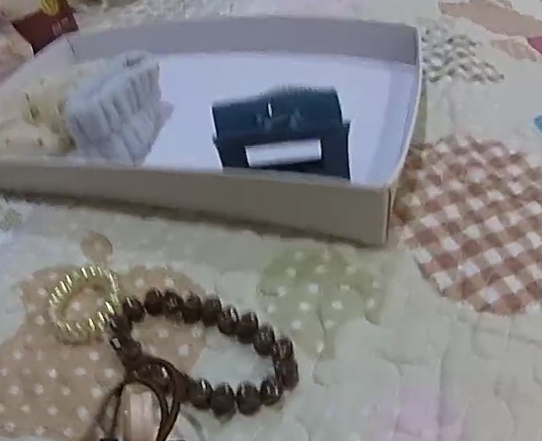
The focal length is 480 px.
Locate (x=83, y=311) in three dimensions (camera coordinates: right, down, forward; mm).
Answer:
(-87, 42, 208)

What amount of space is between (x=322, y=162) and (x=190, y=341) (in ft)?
0.353

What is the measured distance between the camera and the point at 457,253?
0.701 ft

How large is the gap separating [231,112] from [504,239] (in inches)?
5.76

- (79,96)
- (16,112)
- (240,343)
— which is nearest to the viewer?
(240,343)

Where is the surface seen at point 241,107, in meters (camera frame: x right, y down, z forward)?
(-0.012, -0.056, 0.233)

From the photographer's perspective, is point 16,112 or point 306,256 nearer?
point 306,256

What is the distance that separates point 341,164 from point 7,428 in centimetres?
19.7

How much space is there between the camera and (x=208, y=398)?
16.5cm

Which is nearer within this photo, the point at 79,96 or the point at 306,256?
the point at 306,256

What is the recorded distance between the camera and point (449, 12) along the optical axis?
0.451m

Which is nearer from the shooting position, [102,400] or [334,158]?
[102,400]

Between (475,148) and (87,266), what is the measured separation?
234 millimetres

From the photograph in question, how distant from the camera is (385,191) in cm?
19.8

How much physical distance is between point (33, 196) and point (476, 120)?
0.297 meters

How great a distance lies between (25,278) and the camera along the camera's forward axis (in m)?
0.230

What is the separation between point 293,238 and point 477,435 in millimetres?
121

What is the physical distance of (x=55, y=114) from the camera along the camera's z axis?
302mm

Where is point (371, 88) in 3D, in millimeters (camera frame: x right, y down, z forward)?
(74, -94, 327)

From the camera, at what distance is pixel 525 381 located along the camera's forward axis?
0.537ft

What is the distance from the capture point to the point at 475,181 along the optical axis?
0.250 meters

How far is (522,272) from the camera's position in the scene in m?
0.202

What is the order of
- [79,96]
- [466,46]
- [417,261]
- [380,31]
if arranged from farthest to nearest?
[466,46] → [380,31] → [79,96] → [417,261]
